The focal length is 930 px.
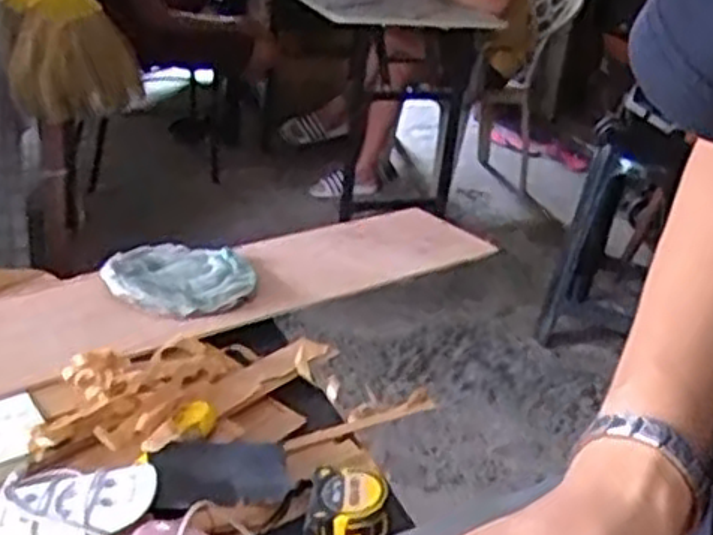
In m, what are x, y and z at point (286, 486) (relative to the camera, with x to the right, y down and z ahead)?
(-0.057, 0.183, 0.790)

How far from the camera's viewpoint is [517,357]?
249.1 cm

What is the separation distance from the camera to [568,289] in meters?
2.683

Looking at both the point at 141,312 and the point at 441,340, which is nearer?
the point at 141,312

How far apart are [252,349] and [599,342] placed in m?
1.694

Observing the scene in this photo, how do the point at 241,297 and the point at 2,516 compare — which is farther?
the point at 241,297

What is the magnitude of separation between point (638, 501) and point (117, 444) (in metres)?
0.600

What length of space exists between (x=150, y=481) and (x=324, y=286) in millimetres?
402

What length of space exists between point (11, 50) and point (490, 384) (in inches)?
54.69

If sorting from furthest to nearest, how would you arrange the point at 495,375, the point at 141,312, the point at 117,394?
the point at 495,375 → the point at 141,312 → the point at 117,394

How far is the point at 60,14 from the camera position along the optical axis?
7.364 feet

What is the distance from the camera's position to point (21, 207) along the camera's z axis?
2468 millimetres

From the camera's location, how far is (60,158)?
2.325 meters

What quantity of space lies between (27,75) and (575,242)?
1429 millimetres

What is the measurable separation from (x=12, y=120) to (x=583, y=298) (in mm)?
1615

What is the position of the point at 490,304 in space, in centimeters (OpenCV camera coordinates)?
(39.5, 11.0, 270.4)

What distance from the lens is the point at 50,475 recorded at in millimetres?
772

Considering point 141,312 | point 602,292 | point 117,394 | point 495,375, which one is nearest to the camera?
point 117,394

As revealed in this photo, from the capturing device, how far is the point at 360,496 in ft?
2.446

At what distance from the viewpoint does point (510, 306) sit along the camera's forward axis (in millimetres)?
2689

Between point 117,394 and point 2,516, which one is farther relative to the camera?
point 117,394

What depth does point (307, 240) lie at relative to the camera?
1206 millimetres

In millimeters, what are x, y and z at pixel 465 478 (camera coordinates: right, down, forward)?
(230, 445, 1955)
